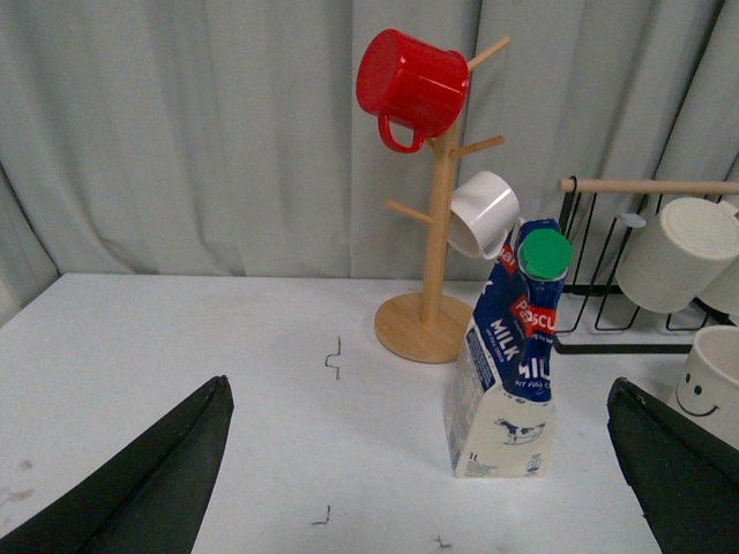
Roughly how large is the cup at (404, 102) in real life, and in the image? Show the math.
True size ≈ 8.4 cm
Endpoints: (389, 147), (426, 43)
Size in the image = √((426 - 389)² + (147 - 43)²) = 110 px
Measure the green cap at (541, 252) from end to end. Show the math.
True size ≈ 3.0 cm
Endpoints: (520, 246), (570, 262)
Size in the image = √((570 - 520)² + (262 - 246)²) = 52 px
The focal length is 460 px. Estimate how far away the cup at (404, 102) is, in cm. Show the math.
Depth = focal length · true size / size in the image = 460 · 8.4 / 110 = 35.1 cm
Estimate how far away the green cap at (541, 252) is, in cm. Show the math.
Depth = focal length · true size / size in the image = 460 · 3.0 / 52 = 26.5 cm
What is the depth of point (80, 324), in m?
0.55
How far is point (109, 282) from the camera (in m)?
0.63
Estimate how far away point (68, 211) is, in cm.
56.8
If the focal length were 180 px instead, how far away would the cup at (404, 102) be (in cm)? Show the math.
Depth = focal length · true size / size in the image = 180 · 8.4 / 110 = 13.7 cm
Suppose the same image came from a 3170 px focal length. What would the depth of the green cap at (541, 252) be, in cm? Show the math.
Depth = focal length · true size / size in the image = 3170 · 3.0 / 52 = 182.9 cm
